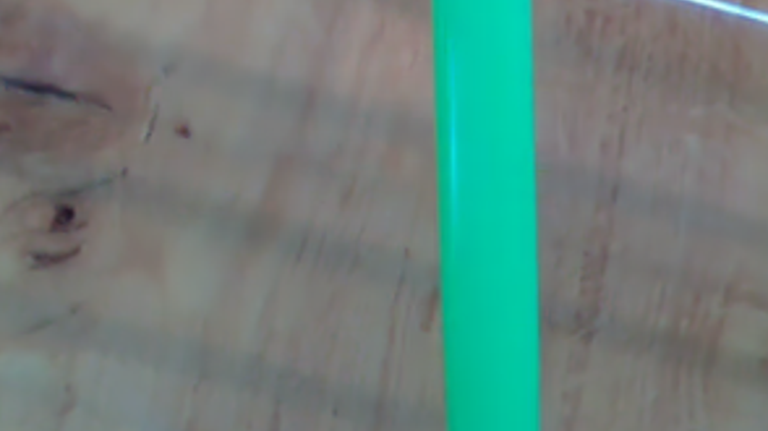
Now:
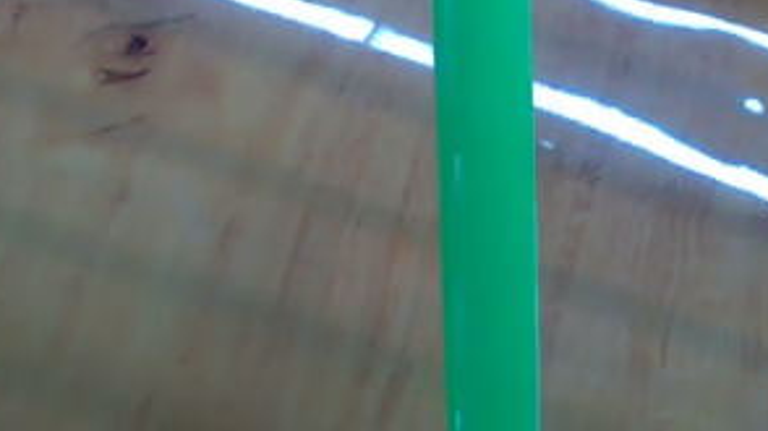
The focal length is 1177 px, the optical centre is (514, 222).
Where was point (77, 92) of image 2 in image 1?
[2, 283]
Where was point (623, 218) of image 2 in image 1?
[622, 377]
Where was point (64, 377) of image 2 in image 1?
out of view
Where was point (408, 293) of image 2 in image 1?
out of view
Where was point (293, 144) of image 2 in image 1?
[253, 324]
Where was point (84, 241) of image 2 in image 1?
out of view
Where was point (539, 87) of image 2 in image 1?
hidden
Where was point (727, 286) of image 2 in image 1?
out of view
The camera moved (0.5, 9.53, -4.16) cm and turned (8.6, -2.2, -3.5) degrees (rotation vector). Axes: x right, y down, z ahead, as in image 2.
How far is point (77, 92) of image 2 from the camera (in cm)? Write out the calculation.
In image 1: (2, 283)
Lens distortion: small
Without the rotation = (2, 283) rotated by (-8.6, 2.2, 3.5) degrees = (39, 430)
Parallax in y = 430 - 92 = 338 px
Pixels from centre = 430 - 222 = 208 px
Depth = (focal length × move down - pixels from centre × move ahead) / parallax = (1177 × 9.53 - 208 × (-4.16)) / 338 = (11216.81 - (-865.28)) / 338 = 12082.09 / 338 = 35.7 cm
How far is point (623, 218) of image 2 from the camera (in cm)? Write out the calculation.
In image 1: (622, 377)
Lens distortion: small
Without the rotation = (622, 377) rotated by (-8.6, 2.2, 3.5) degrees = (656, 571)
Parallax in y = 571 - 218 = 353 px
Pixels from centre = 571 - 222 = 349 px
Depth = (focal length × move down - pixels from centre × move ahead) / parallax = (1177 × 9.53 - 349 × (-4.16)) / 353 = (11216.81 - (-1451.84)) / 353 = 12668.65 / 353 = 35.9 cm
